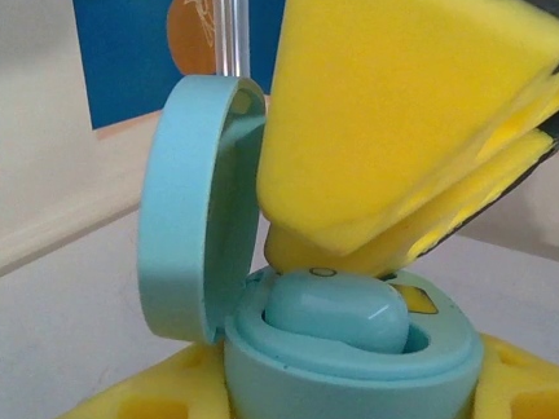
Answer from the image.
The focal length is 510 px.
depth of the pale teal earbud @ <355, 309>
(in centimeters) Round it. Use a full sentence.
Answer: The depth of the pale teal earbud @ <355, 309> is 7 centimeters.
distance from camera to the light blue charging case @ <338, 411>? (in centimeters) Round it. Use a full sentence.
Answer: Relative to the camera, the light blue charging case @ <338, 411> sits at a depth of 6 centimeters.
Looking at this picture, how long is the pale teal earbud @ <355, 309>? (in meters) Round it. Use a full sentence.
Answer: The actual length of the pale teal earbud @ <355, 309> is close to 0.02 meters.
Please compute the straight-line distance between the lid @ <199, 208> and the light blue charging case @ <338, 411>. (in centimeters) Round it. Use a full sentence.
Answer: The lid @ <199, 208> and the light blue charging case @ <338, 411> are 3 centimeters apart.
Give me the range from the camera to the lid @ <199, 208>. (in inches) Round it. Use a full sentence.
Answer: Along the camera's viewing axis, the lid @ <199, 208> is 2 inches out.
